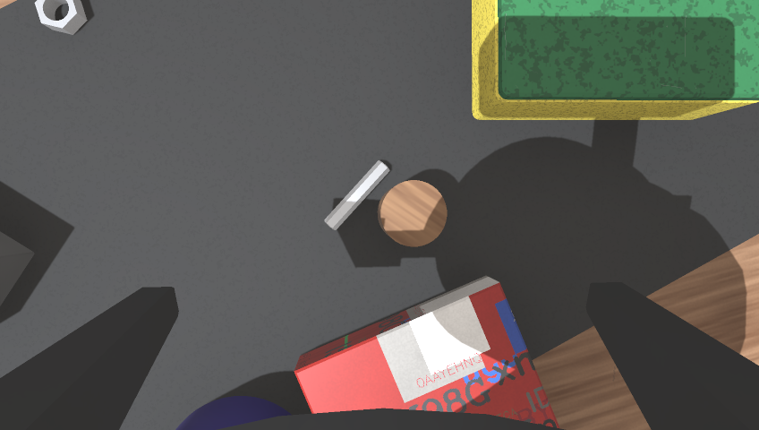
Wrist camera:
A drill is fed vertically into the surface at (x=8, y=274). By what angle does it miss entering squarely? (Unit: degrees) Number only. 90
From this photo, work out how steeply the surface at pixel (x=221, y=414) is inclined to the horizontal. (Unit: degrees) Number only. 89
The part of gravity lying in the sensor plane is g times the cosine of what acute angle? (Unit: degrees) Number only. 87
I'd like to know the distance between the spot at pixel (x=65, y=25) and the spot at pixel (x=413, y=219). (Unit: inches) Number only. 5.5
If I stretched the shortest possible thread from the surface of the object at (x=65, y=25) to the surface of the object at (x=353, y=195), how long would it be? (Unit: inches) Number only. 4.5
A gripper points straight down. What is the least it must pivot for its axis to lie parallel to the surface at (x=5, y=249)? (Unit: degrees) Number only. 0
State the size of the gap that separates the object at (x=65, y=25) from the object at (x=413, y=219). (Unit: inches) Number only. 5.0
